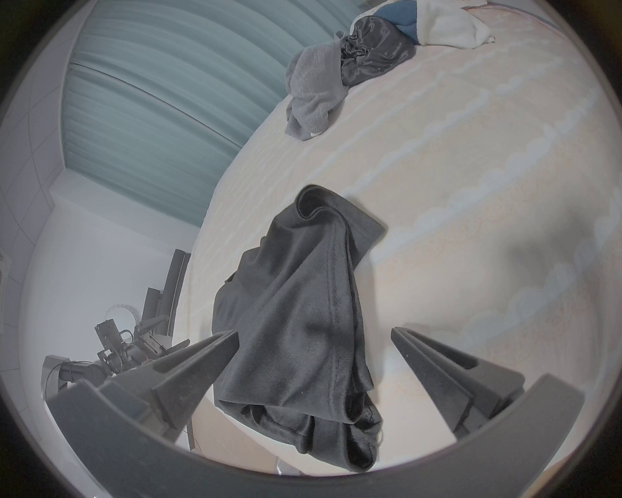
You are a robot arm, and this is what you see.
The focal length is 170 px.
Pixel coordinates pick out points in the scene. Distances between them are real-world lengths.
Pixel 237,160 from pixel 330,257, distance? That's roughly 1.162m.
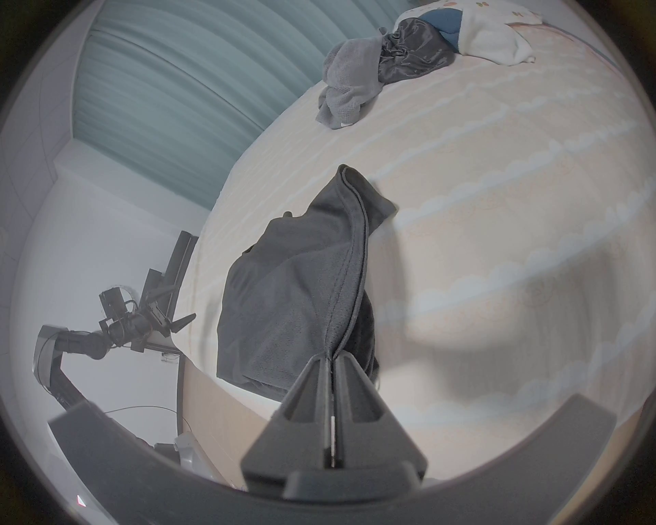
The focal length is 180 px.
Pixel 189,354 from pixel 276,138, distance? That's roughly 0.852m.
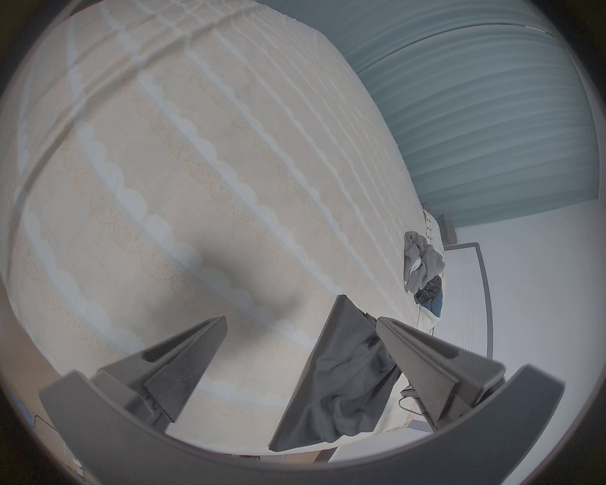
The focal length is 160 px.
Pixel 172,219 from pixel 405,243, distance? That's roughly 0.612m.
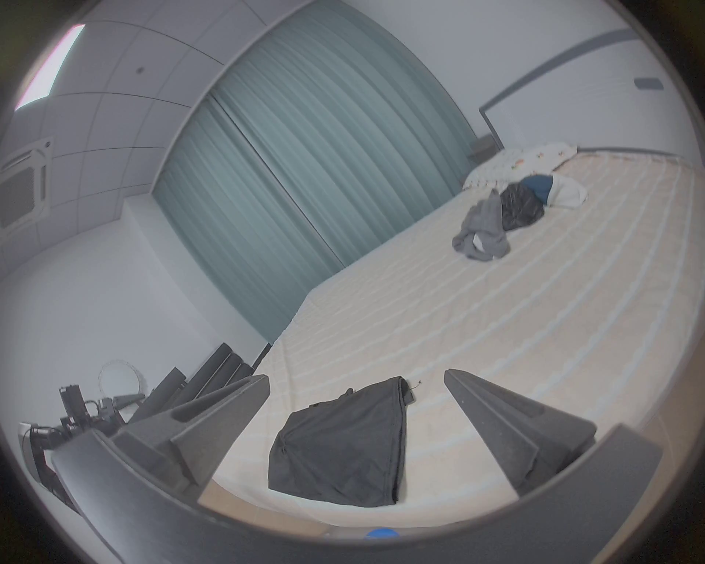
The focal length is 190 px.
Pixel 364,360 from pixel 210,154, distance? That's roughly 2.442m.
